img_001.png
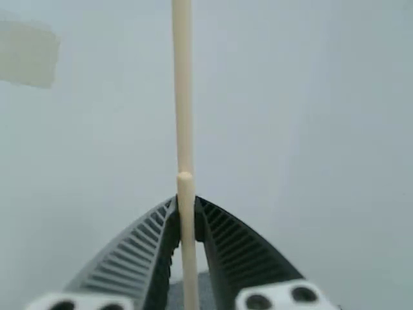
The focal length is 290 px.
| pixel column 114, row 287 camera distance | 79 mm |
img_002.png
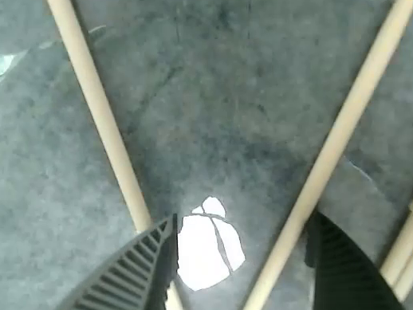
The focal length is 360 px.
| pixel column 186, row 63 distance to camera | 120 mm |
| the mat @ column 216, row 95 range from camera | 125 mm |
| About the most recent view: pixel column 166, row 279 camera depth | 106 mm |
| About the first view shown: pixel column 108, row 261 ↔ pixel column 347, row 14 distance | 486 mm |
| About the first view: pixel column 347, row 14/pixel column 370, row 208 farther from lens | Pixel column 370, row 208 |
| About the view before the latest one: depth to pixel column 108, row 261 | 88 mm |
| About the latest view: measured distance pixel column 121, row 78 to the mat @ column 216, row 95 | 33 mm |
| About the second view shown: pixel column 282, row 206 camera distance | 139 mm |
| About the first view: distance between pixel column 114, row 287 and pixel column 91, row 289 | 6 mm |
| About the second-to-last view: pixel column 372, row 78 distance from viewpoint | 464 mm |
